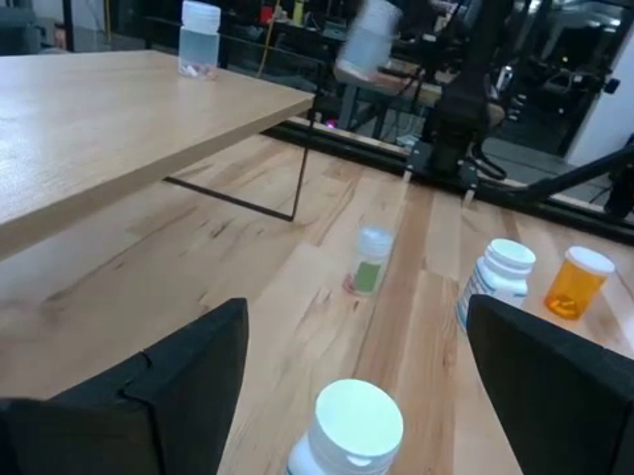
Less than 70 centimeters between the lens and the spot at pixel [402, 330]? Answer yes or no.
Answer:
Yes.
Is the separation between the spot at pixel [598, 65] and the camera under 760 centimeters? Answer yes or no.
Answer:
Yes.
What's the camera depth reading for the spot at pixel [75, 330]?
Answer:
Approx. 29.9 centimeters.
Distance of the spot at pixel [579, 222] relative to the spot at pixel [415, 272]?
Answer:
Approx. 40.2 centimeters.
Camera distance of the spot at pixel [538, 400]?
Answer:
Approx. 7.6 centimeters.
How far away from the viewer does the spot at pixel [439, 144] sit?
Answer:
Approx. 70.6 centimeters.
Tell me: the spot at pixel [579, 222] or the spot at pixel [415, 272], which is nearer the camera?
Answer:
The spot at pixel [415, 272].
how far is the spot at pixel [75, 330] from the spot at pixel [439, 144] in real life
Answer:
Approx. 59.3 centimeters.
